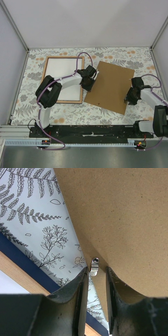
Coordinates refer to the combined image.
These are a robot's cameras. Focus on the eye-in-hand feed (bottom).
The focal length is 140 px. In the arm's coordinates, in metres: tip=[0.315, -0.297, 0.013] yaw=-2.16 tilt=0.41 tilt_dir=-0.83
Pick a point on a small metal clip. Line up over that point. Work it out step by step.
Small metal clip: pixel (95, 267)
Going straight down, the gripper lands at: (96, 270)
Error right in the image: about -0.002 m
Error up in the image: about 0.005 m
Image right, in the arm's axes = (cos(yaw), sin(yaw)) = (cos(-2.16), sin(-2.16)) = (-0.556, -0.831)
Image up, in the arm's axes = (-sin(yaw), cos(yaw)) = (0.831, -0.556)
Move = error right * image right + error up * image up = -0.002 * (-0.556, -0.831) + 0.005 * (0.831, -0.556) = (0.005, -0.001) m
Goal = tip + move = (0.315, -0.297) + (0.005, -0.001) = (0.320, -0.298) m
Length of the move = sqrt(0.005^2 + (-0.001)^2) = 0.005 m
Lined up already (within 0.02 m)? 0.005 < 0.02, so yes
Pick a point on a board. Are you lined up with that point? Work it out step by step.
Board: pixel (142, 220)
Going straight down, the gripper lands at: (96, 270)
Error right in the image: about 0.042 m
Error up in the image: about 0.054 m
Image right, in the arm's axes = (cos(yaw), sin(yaw)) = (cos(-2.16), sin(-2.16)) = (-0.556, -0.831)
Image up, in the arm's axes = (-sin(yaw), cos(yaw)) = (0.831, -0.556)
Move = error right * image right + error up * image up = 0.042 * (-0.556, -0.831) + 0.054 * (0.831, -0.556) = (0.022, -0.065) m
Goal = tip + move = (0.315, -0.297) + (0.022, -0.065) = (0.337, -0.362) m
Length of the move = sqrt(0.022^2 + (-0.065)^2) = 0.069 m
Lined up (within 0.02 m)? 0.069 >= 0.02, so no
